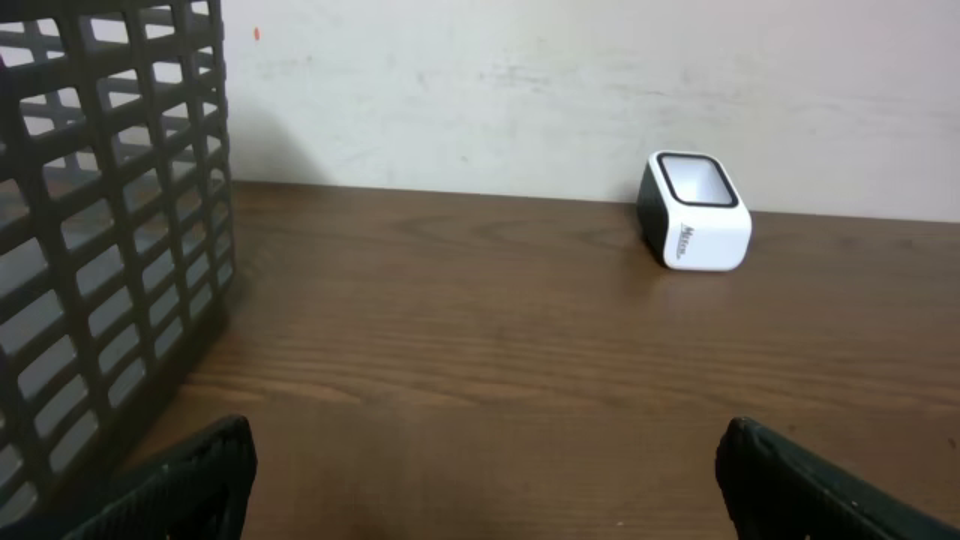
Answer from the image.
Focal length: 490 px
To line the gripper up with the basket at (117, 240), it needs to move 0.163 m left.
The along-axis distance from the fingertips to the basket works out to 0.129 m.
